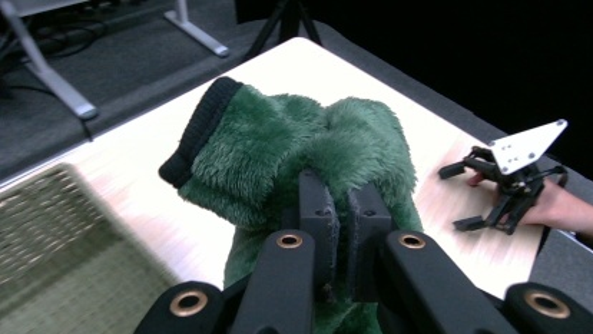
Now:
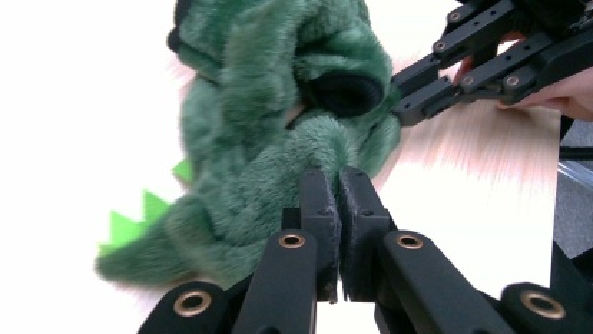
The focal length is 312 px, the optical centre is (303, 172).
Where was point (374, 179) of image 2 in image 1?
hidden
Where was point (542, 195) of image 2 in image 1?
[521, 270]
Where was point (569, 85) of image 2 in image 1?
[530, 215]
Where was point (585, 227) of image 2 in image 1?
out of view
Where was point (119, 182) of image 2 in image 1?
hidden
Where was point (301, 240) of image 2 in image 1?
on the gripper
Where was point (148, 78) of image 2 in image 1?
hidden
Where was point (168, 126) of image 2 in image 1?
hidden
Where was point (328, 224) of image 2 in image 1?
on the gripper
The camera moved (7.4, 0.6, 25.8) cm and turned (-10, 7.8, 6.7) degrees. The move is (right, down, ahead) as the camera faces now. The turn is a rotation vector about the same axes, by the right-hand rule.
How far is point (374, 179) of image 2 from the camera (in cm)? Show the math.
Match in image 1: hidden, so can't triangulate
Depth ≈ 21.1 cm
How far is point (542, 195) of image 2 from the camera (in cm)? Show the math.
Match in image 1: (521, 270)
Lens distortion: small
Corrected for the turn = (521, 270) rotated by (10, -7.8, -6.7) degrees = (463, 187)
Parallax in x = 463 - 542 = -79 px
Pixels from centre = 463 - 303 = 160 px
Depth = (focal length × move right - pixels from centre × move ahead) / parallax = (312 × 7.4 - 160 × 25.8) / (-79) = (2308.8 - 4128) / (-79) = -1819.2 / (-79) = 23.0 cm
